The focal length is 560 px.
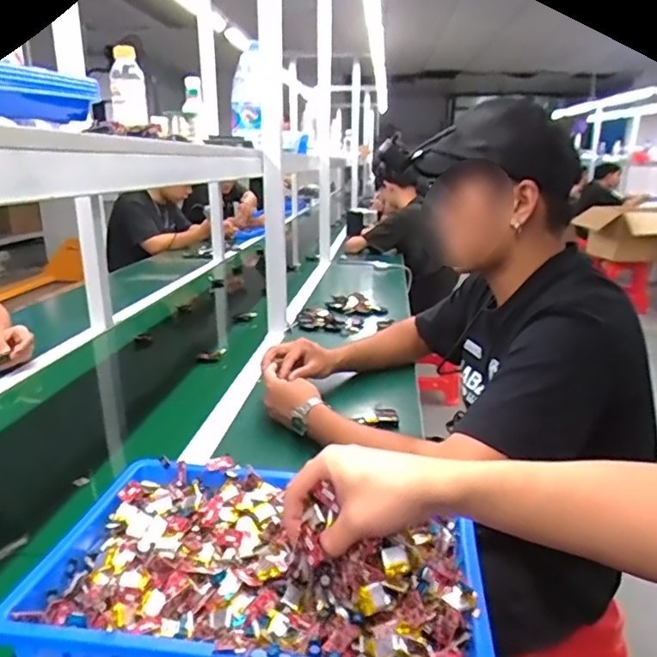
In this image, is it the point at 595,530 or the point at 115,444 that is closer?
the point at 595,530

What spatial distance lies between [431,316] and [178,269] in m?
1.326

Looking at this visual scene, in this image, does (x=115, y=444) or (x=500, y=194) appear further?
(x=115, y=444)

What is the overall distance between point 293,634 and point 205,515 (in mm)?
155

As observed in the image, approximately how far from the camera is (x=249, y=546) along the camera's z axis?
1.715ft

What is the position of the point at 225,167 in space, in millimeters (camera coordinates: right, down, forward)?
(-207, -325, 1133)

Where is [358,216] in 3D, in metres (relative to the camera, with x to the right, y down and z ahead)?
(0.136, -0.515, 2.574)

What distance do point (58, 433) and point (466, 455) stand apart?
102.0 cm

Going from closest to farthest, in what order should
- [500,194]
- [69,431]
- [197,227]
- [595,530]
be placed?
[595,530] → [500,194] → [69,431] → [197,227]

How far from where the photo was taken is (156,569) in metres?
0.485

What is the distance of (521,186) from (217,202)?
4.866 feet

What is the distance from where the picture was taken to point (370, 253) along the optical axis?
218.7 centimetres

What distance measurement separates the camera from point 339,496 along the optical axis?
43.6 cm

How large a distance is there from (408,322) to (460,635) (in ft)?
2.293

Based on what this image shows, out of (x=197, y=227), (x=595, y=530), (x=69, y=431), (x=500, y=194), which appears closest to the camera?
(x=595, y=530)

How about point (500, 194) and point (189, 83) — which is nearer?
point (500, 194)

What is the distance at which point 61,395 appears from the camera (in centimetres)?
127.9

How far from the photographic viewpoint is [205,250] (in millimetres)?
2155

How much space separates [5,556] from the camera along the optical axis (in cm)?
117.7

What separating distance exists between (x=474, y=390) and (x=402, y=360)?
0.201m

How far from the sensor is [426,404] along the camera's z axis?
248.5cm

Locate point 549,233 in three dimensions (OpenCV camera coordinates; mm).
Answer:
(305, -132, 777)

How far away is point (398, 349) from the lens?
1.085 metres
